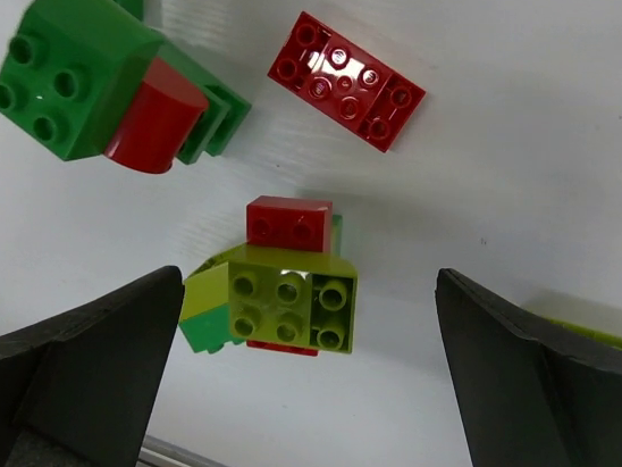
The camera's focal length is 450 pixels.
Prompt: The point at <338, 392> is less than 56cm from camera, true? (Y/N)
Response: Y.

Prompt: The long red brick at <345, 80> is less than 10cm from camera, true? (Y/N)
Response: N.

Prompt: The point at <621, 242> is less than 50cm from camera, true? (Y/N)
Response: Y.

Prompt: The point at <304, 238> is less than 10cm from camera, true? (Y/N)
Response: N.

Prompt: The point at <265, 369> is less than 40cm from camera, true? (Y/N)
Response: Y.

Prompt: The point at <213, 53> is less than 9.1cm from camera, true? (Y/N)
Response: N.

